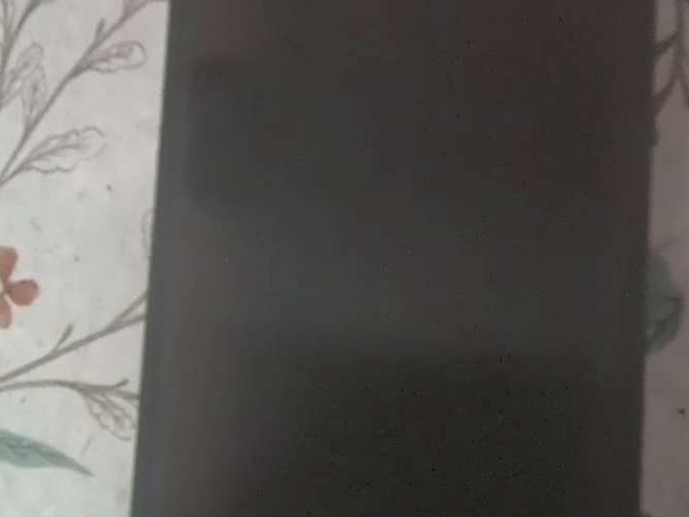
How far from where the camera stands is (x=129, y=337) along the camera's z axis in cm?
13.0

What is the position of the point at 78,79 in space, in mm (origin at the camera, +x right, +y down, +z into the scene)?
(-51, -32, 139)

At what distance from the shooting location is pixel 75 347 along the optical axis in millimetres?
132

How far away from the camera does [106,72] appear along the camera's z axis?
0.453ft

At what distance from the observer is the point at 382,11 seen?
100 mm

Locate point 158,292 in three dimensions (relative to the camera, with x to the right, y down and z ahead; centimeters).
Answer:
(-2.6, 0.5, 10.1)

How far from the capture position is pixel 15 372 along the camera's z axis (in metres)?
0.135

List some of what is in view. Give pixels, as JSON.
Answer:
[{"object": "black case", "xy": [396, 338]}]

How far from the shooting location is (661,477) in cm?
10.4

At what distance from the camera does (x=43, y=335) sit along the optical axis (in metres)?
0.134

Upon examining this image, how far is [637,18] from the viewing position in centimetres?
9.1
